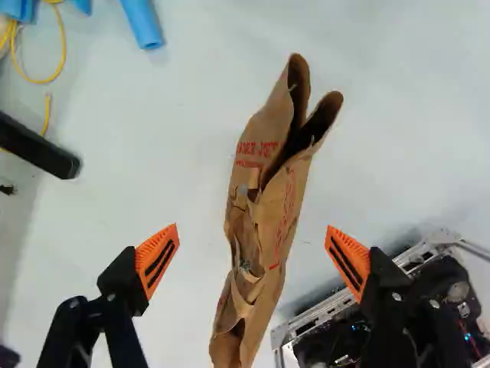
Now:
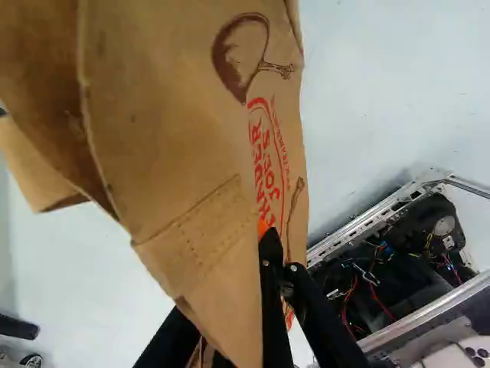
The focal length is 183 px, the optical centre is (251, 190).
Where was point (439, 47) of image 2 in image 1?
[440, 120]
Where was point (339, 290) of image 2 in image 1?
[349, 356]
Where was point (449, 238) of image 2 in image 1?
[464, 305]
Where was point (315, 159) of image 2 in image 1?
[325, 211]
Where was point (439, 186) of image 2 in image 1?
[450, 249]
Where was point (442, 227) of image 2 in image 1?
[455, 292]
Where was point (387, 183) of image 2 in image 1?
[397, 240]
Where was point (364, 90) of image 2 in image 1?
[372, 154]
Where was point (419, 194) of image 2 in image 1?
[431, 255]
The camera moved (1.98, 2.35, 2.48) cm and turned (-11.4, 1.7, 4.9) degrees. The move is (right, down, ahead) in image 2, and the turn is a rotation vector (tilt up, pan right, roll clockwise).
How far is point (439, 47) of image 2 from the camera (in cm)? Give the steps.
Match in image 1: (440, 120)
Lens distortion: too large to triangulate
Depth ≈ 41.4 cm
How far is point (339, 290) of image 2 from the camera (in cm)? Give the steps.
Match in image 1: (349, 356)
Lens distortion: small
Without the rotation = (349, 356) rotated by (11.4, -1.7, -4.9) degrees = (340, 290)
Parallax in x = 340 - 339 = 1 px, too small to triangulate
Depth ≈ 48.8 cm
